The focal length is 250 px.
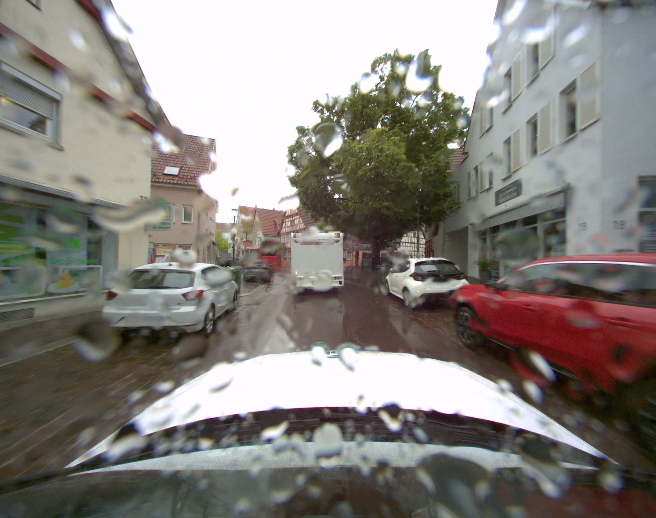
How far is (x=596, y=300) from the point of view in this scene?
2.20 m

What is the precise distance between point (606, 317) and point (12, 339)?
939cm

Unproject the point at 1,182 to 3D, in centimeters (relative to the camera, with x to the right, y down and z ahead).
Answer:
(-637, -142, 471)

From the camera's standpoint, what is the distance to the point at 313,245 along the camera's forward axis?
10154 mm

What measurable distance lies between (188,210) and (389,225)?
47.3ft

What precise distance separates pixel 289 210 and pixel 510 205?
32.0 m

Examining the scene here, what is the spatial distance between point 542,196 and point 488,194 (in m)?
3.98

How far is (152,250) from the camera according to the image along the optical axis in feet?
30.1

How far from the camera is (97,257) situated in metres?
7.87

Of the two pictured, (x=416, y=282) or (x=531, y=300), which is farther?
(x=416, y=282)

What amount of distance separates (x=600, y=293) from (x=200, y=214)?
1995 centimetres

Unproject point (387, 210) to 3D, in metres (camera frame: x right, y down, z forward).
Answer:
(2.75, -2.35, 12.34)

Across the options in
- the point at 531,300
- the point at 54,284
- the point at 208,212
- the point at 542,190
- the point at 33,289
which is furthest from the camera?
the point at 208,212

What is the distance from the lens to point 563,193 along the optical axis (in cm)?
672

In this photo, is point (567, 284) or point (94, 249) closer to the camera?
point (567, 284)

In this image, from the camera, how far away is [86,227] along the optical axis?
22.6 ft

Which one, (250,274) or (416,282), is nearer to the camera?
(416,282)

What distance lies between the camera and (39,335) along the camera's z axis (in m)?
5.47

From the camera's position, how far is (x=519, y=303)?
9.88ft

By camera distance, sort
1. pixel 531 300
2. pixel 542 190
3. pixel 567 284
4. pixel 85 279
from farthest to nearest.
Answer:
pixel 542 190 → pixel 85 279 → pixel 531 300 → pixel 567 284

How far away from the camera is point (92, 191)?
21.6 ft

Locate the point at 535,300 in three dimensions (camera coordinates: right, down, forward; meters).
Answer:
(2.30, 0.48, 2.78)

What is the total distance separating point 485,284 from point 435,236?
15.4 m
